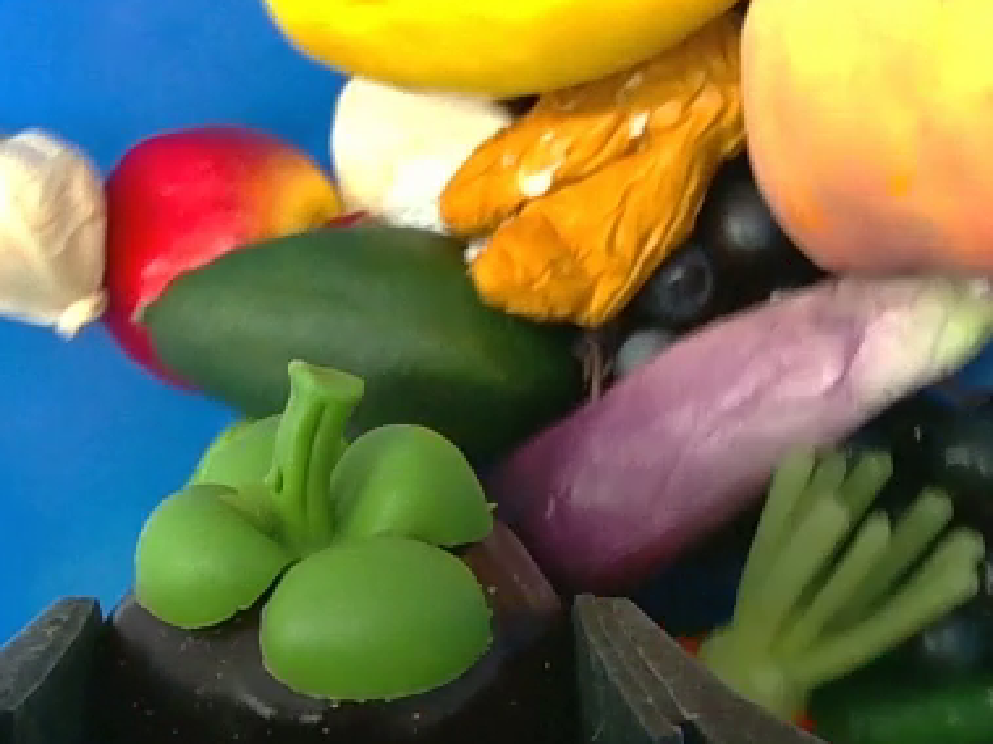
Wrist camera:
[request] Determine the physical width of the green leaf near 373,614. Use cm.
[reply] approximately 1.8 cm
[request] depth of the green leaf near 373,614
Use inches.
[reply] approximately 4.8 in
